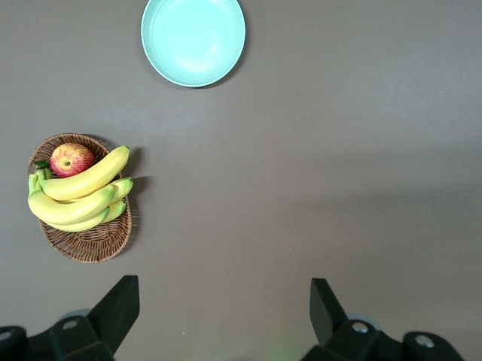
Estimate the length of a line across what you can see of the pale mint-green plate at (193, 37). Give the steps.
Actual size ≈ 19.3 cm
Opposite edges: (142, 43), (243, 43)
Size in the image = 243 - 142 = 101 px
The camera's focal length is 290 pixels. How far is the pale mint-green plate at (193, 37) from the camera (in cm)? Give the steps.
Distance = focal length * actual size / size in the image = 290 * 19.3 / 101 = 55.4 cm
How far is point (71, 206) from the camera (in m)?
0.537
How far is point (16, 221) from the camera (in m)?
0.660
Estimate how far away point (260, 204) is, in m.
0.624
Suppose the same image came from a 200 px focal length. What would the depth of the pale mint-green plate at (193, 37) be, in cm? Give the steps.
Distance = focal length * actual size / size in the image = 200 * 19.3 / 101 = 38.2 cm
